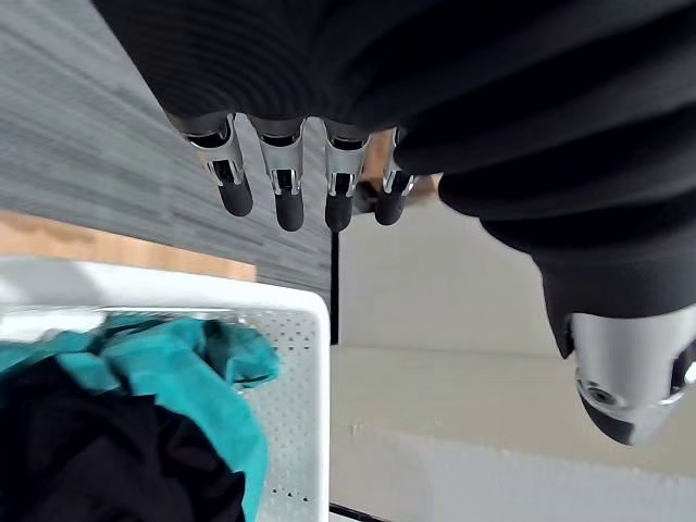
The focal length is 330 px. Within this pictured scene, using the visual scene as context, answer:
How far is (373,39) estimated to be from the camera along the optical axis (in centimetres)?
5.5

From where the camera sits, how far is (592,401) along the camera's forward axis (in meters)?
0.137

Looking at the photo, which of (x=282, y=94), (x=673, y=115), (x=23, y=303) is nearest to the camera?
(x=673, y=115)

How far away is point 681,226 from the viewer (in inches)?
2.53

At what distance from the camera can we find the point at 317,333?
32.4cm

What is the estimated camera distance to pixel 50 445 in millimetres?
154

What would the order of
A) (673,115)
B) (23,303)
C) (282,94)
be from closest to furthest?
(673,115), (282,94), (23,303)

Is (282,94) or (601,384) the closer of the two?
(282,94)

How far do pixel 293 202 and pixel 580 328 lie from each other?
0.451 ft

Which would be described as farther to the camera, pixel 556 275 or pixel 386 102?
pixel 556 275

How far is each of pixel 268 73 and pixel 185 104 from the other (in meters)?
0.029

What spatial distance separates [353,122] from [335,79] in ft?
0.042

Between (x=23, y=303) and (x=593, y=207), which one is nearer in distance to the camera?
(x=593, y=207)

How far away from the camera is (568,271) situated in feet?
0.291

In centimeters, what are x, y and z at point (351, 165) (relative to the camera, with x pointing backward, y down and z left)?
(-14.8, -4.8, 0.2)

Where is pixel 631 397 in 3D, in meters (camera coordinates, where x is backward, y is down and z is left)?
(-0.122, 0.047, -0.103)

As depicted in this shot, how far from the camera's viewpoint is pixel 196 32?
6.3 centimetres

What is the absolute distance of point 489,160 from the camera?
0.219 feet

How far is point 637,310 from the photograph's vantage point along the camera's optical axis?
8.7cm

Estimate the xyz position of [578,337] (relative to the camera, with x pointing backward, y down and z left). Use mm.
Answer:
(-114, 23, -78)

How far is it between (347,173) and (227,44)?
0.090 meters

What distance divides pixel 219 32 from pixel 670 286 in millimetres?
112

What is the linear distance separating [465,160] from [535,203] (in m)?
0.017
